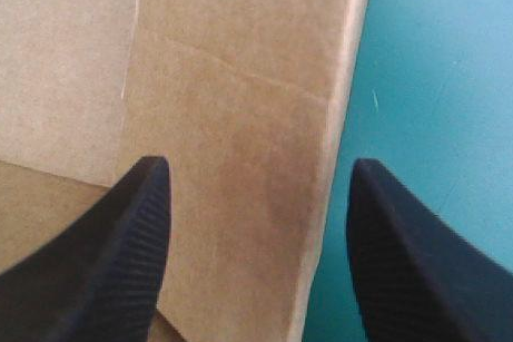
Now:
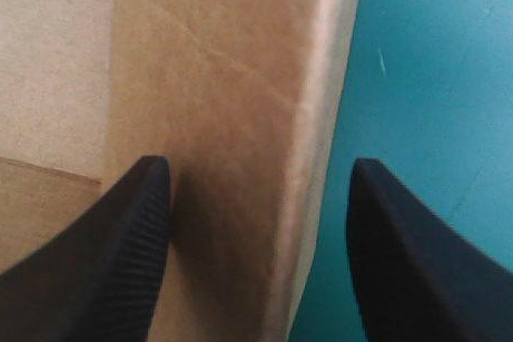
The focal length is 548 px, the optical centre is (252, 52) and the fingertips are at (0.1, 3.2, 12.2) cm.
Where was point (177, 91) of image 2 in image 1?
[211, 106]
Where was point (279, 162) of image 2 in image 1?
[315, 138]
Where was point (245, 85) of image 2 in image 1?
[282, 94]
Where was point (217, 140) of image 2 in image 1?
[256, 134]
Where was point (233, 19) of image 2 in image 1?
[269, 52]
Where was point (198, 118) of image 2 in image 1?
[235, 122]
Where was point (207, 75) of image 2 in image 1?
[243, 91]
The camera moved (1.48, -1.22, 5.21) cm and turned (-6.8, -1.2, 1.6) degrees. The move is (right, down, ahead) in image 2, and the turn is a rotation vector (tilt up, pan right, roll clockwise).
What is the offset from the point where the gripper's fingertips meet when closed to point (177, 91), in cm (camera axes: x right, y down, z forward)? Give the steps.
In image 1: (211, 106)
Lens distortion: small
Corrected for the turn = (211, 106) rotated by (6.8, 1.2, -1.6) degrees = (223, 42)
Disparity in y = 42 - 91 = -49 px
Pixels from centre = 42 - 52 = -10 px
Depth = (focal length × move down - pixels from centre × move ahead) / disparity = (548 × (-1.22) - (-10) × 5.21) / (-49) = (-668.56 - (-52.1)) / (-49) = -616.46 / (-49) = 12.6 cm
Right of the camera = (x - centre x) × depth / focal length = (177 - 252) × 12.6 / 548 = -1.7 cm
Down from the camera = (y - centre y) × depth / focal length = (91 - 52) × 12.6 / 548 = 0.9 cm
Offset = (right, down, depth) - fingertips = (-1.7, 0.9, 12.6) - (0.1, 3.2, 12.2) = (-1.8, -2.3, 0.4) cm
Between the fingers? no
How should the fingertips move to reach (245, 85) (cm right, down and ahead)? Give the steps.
In image 1: (282, 94)
Lens distortion: small
Corrected for the turn = (282, 94) rotated by (6.8, 1.2, -1.6) degrees = (294, 28)
Disparity in y = 28 - 85 = -57 px
Pixels from centre = 28 - 52 = -24 px
Depth = (focal length × move down - pixels from centre × move ahead) / disparity = (548 × (-1.22) - (-24) × 5.21) / (-57) = (-668.56 - (-125.04)) / (-57) = -543.52 / (-57) = 9.5 cm
Right of the camera = (x - centre x) × depth / focal length = (245 - 252) × 9.5 / 548 = -0.1 cm
Down from the camera = (y - centre y) × depth / focal length = (85 - 52) × 9.5 / 548 = 0.6 cm
Offset = (right, down, depth) - fingertips = (-0.1, 0.6, 9.5) - (0.1, 3.2, 12.2) = (-0.2, -2.6, -2.7) cm
Between the fingers? no
